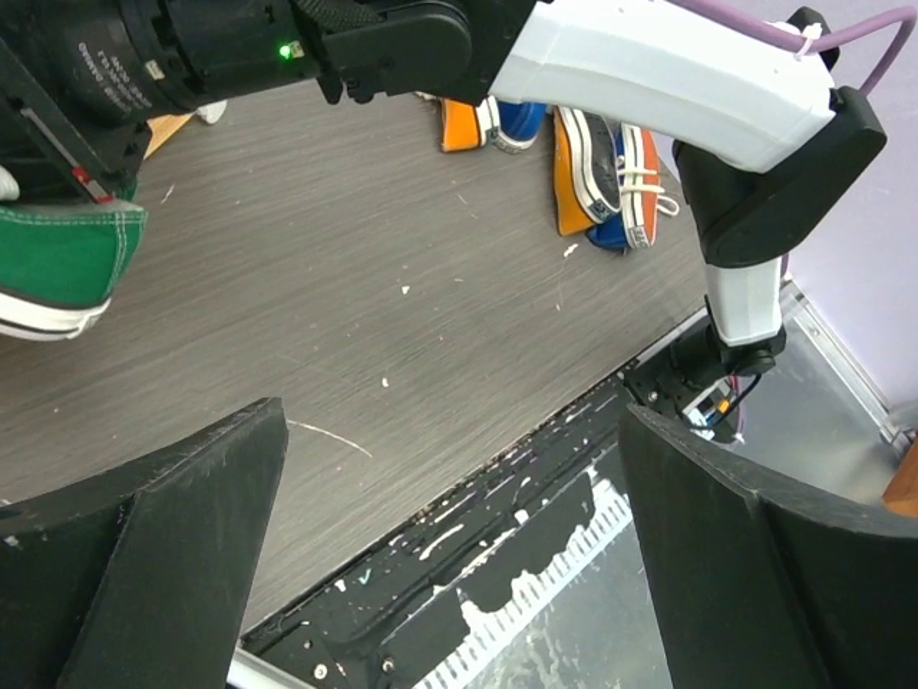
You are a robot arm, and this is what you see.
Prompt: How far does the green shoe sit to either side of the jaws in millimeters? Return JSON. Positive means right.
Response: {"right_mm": -190}

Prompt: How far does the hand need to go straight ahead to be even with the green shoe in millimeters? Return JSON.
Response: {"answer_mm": 124}

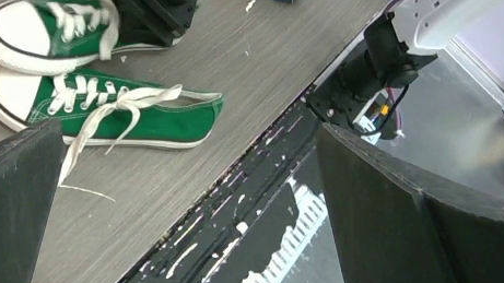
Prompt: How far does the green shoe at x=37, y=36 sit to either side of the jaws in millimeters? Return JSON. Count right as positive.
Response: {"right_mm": -157}

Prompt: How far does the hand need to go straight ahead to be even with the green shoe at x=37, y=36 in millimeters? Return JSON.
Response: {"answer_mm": 225}

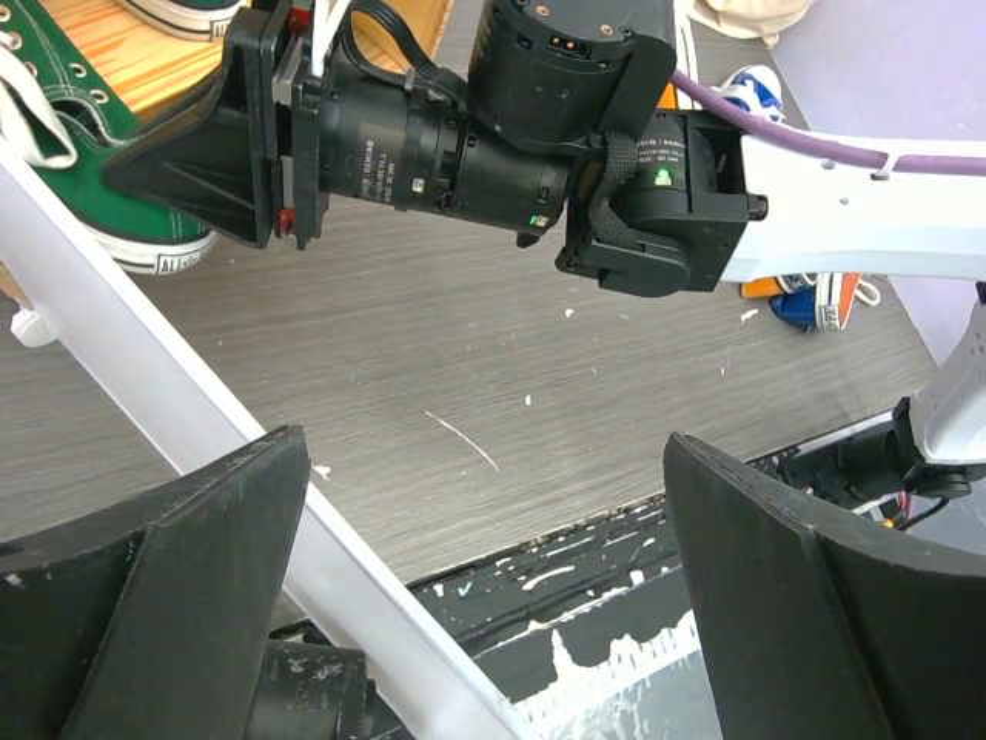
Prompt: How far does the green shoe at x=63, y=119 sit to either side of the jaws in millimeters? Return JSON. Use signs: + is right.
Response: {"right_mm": -205}

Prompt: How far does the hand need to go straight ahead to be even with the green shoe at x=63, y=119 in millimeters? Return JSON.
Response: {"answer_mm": 193}

